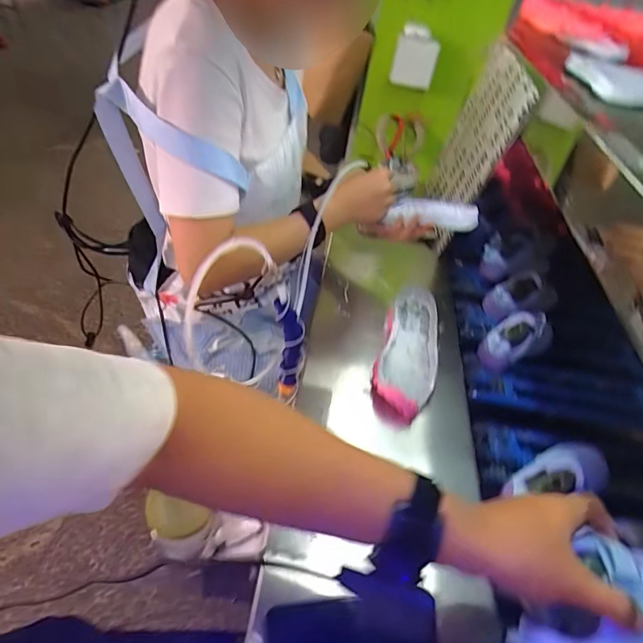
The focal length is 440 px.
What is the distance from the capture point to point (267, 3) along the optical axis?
0.653 m

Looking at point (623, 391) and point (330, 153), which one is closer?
point (623, 391)

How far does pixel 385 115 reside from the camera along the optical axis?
1092mm

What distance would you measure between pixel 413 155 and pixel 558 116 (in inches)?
13.90

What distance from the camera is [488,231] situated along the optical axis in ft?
3.573

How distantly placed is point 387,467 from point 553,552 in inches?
4.97

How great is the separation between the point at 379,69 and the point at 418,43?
0.105m

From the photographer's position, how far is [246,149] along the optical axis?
23.09 inches

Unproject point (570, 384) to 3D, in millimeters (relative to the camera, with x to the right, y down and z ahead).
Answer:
(428, 107, 757)

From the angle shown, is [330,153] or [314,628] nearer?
[314,628]

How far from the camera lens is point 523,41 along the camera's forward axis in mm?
1139

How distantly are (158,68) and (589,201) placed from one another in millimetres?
1127

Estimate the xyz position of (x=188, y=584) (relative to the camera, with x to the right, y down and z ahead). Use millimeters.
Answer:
(-329, 649, 1090)

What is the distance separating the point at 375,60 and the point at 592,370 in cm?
80.3

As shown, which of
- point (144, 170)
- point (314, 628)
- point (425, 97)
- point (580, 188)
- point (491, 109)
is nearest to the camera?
point (314, 628)

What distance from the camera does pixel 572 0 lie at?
3.330 ft

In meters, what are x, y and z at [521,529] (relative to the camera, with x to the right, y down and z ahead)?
(0.144, 0.149, 0.317)

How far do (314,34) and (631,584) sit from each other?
0.919m

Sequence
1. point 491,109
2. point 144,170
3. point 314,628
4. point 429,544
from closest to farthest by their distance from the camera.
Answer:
1. point 429,544
2. point 314,628
3. point 144,170
4. point 491,109

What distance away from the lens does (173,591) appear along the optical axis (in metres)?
1.082

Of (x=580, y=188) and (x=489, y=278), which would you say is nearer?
(x=489, y=278)

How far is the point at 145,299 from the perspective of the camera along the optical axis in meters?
0.843

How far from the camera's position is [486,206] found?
1.082m
